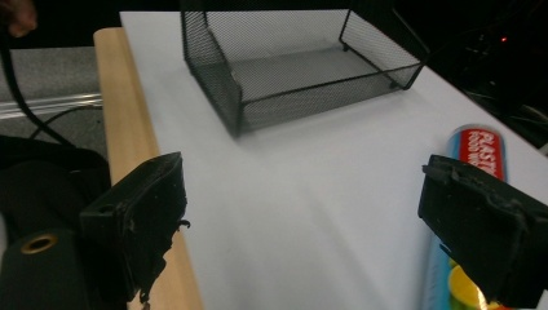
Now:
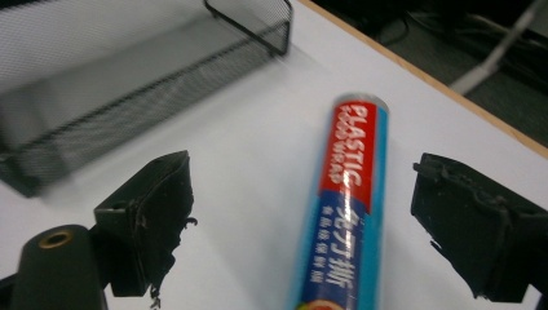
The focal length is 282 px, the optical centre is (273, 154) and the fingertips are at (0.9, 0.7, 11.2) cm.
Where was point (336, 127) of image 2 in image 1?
[467, 144]
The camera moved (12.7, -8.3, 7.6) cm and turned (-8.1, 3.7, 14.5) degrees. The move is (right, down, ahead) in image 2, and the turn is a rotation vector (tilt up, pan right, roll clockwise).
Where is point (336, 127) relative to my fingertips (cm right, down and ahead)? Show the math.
Match in image 1: (467, 144)
Lens distortion: small
Without the rotation = (467, 144) rotated by (8.1, -3.7, -14.5) degrees = (433, 60)
Parallax in x = 433 − 336 = 97 px
Pixels from centre = 433 − 273 = 160 px
Depth = (focal length × move right − pixels from centre × move ahead) / parallax = (282 × 12.7 − 160 × 7.6) / 97 = (3581.4 − 1216) / 97 = 2365.4 / 97 = 24.4 cm
Right of the camera = (x − centre x) × depth / focal length = (336 − 273) × 24.4 / 282 = 5.5 cm
Down from the camera = (y − centre y) × depth / focal length = (127 − 154) × 24.4 / 282 = -2.3 cm
From the fingertips = (right, down, depth) − fingertips = (5.5, -2.3, 24.4) − (0.9, 0.7, 11.2) = (4.6, -3.0, 13.2) cm
If I closed now, would that point be between the fingertips? no
